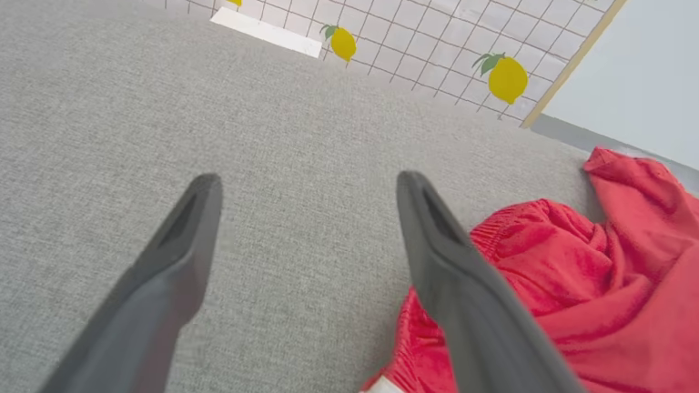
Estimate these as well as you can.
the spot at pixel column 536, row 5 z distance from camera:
81.5 cm.
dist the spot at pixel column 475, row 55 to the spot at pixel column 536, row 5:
13.5 cm.
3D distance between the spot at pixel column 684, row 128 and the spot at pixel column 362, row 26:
88.2 cm.
